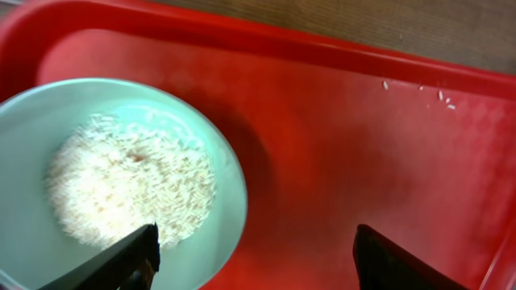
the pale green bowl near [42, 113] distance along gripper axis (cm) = 3.7
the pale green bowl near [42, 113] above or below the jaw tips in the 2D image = above
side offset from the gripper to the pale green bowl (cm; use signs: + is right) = -9.4
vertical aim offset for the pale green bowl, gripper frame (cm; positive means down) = -3.5
